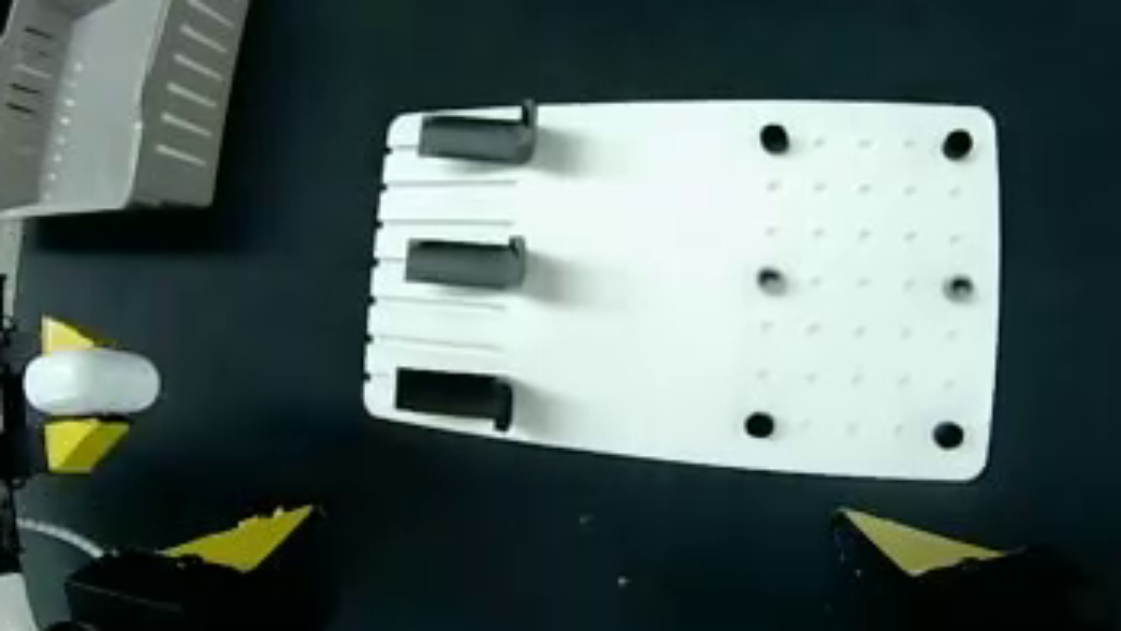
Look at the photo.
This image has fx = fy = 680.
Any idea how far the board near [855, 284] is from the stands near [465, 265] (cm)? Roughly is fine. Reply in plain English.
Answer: Going straight from the board near [855, 284] to the stands near [465, 265] covers 17 cm.
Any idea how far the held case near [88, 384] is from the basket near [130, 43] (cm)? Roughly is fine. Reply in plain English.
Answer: Going straight from the held case near [88, 384] to the basket near [130, 43] covers 44 cm.
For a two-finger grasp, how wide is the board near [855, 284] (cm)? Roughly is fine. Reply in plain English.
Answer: The board near [855, 284] is approximately 16 cm in width.
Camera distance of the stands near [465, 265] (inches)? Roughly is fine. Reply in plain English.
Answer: The camera sees the stands near [465, 265] at a depth of 12 in.
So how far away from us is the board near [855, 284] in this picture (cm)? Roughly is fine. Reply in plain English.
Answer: Seen from the camera, the board near [855, 284] lies at a depth of 27 cm.
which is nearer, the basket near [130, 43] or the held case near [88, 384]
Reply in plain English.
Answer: Comparing how far the basket near [130, 43] and the held case near [88, 384] are from the camera, the nearer is the held case.
